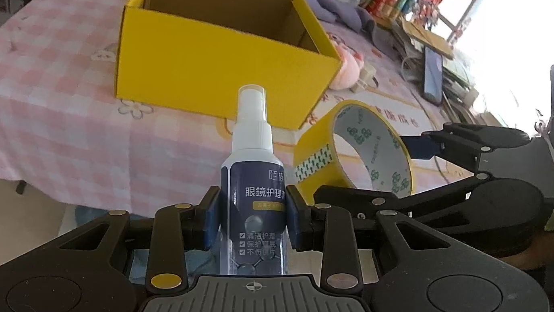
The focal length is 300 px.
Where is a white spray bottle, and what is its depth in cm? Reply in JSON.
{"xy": [253, 164], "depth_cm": 13.6}
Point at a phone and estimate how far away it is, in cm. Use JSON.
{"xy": [433, 79], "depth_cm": 69.7}
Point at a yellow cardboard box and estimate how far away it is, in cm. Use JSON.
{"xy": [222, 67], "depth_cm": 31.3}
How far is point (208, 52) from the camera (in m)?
0.297
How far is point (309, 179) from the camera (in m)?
0.188
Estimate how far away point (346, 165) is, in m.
0.388
